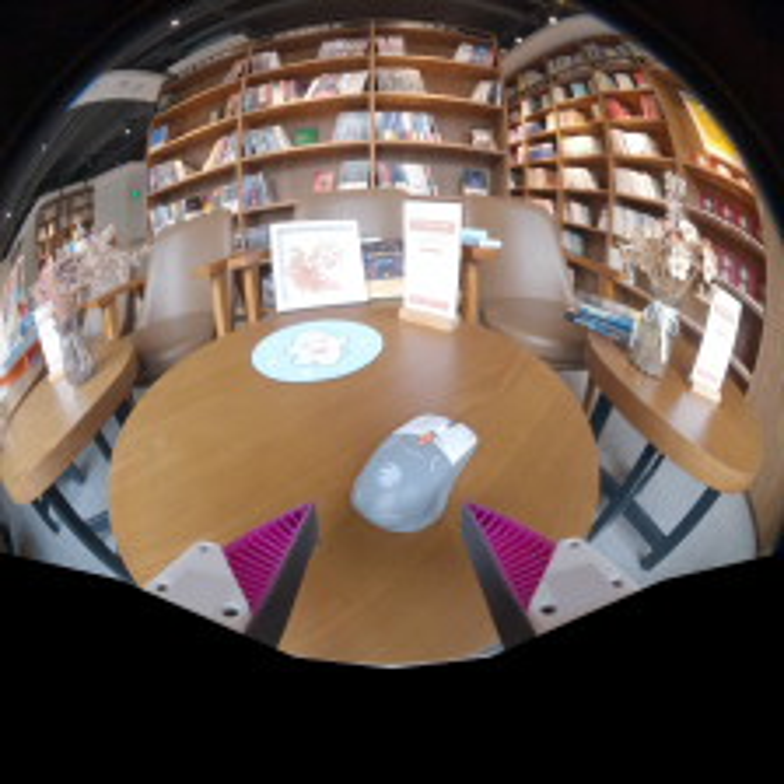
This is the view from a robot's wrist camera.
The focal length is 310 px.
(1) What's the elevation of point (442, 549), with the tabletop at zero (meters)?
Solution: 0.000 m
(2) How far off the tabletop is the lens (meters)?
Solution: 0.201 m
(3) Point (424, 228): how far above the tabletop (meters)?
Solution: 0.167 m
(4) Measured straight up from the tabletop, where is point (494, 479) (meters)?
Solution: 0.000 m
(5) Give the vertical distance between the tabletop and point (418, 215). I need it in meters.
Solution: 0.188 m
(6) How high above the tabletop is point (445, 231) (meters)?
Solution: 0.166 m
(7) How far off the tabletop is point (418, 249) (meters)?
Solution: 0.129 m
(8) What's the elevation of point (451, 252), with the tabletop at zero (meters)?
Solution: 0.131 m
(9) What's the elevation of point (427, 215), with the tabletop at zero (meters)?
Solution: 0.189 m
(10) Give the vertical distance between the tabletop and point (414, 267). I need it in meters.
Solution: 0.095 m
